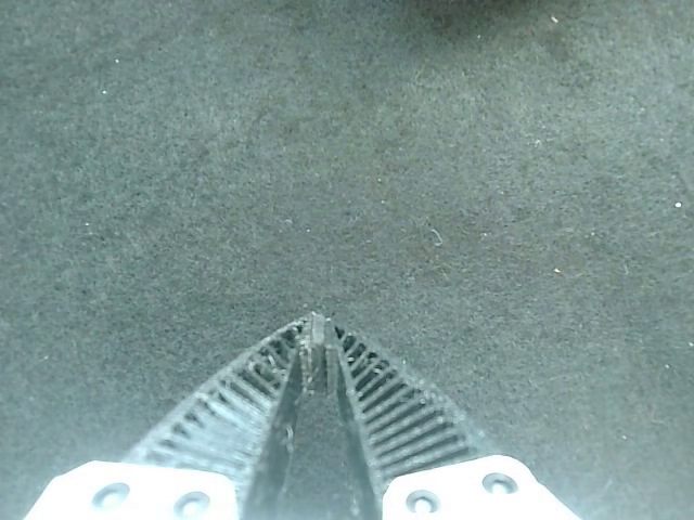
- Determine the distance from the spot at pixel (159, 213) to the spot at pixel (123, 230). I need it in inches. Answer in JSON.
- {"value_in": 0.5}
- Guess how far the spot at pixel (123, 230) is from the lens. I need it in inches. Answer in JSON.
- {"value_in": 6.0}
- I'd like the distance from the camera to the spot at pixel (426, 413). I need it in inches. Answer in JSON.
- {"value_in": 3.6}
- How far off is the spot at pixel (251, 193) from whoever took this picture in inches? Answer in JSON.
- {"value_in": 5.8}
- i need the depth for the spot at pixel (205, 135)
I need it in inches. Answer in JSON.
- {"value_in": 6.0}
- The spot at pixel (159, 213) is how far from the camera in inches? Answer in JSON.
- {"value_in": 6.0}
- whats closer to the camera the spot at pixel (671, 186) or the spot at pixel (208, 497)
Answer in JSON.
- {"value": "spot at pixel (208, 497)"}
